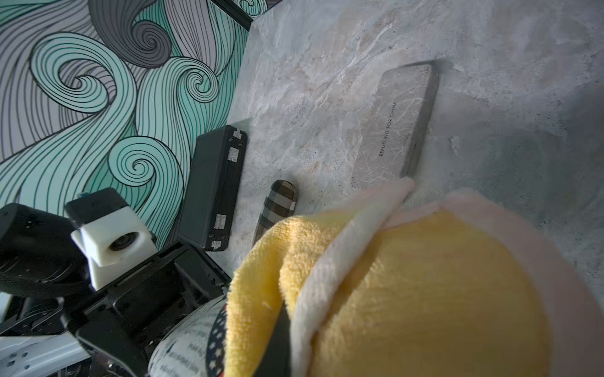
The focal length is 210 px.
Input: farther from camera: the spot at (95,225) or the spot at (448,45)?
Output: the spot at (448,45)
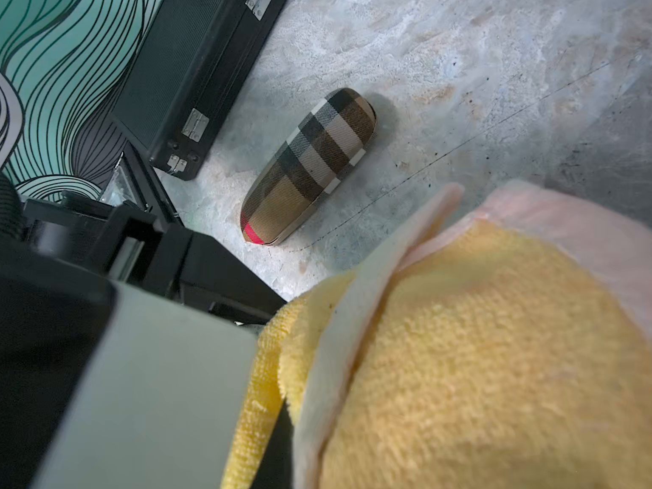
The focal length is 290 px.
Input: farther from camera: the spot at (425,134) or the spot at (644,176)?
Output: the spot at (425,134)
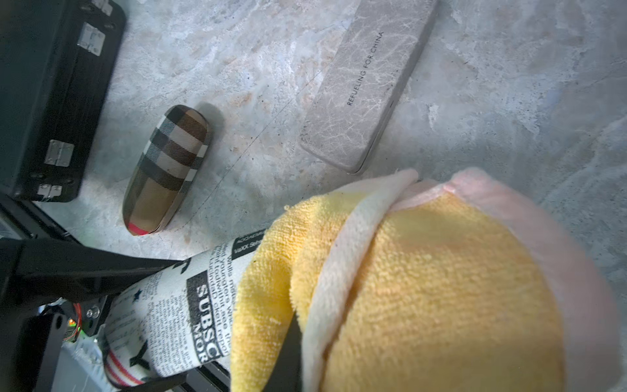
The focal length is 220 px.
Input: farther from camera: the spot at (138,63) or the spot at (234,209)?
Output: the spot at (138,63)
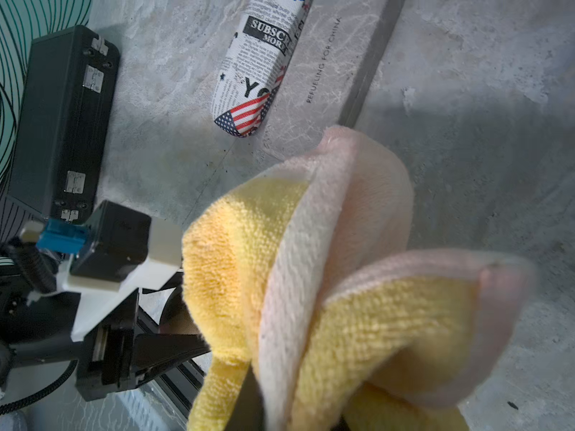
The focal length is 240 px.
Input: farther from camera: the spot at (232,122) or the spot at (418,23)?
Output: the spot at (232,122)
